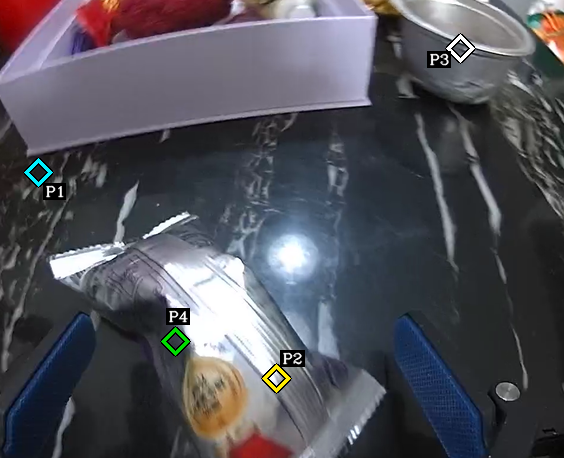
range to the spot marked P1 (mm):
186
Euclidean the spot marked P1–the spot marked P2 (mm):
192
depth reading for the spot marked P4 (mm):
94
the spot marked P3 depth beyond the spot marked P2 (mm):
82
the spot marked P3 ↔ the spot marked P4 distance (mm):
199
